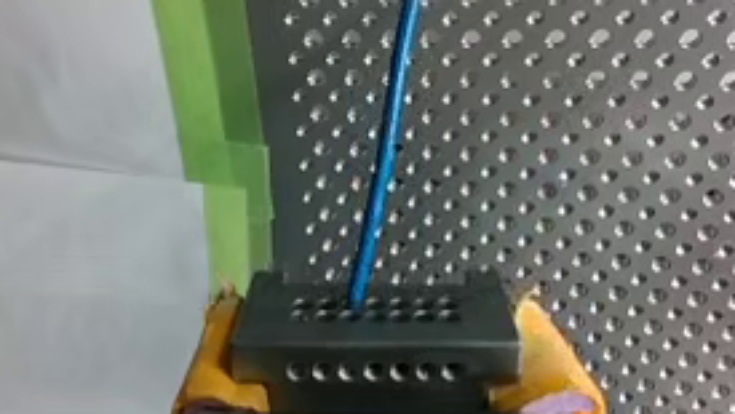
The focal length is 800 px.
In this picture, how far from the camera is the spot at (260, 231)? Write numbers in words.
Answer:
forty-seven centimetres
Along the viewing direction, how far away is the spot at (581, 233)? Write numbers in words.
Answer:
forty-three centimetres
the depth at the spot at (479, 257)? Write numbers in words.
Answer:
forty-five centimetres
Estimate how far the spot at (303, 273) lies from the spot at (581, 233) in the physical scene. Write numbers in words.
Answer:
sixteen centimetres
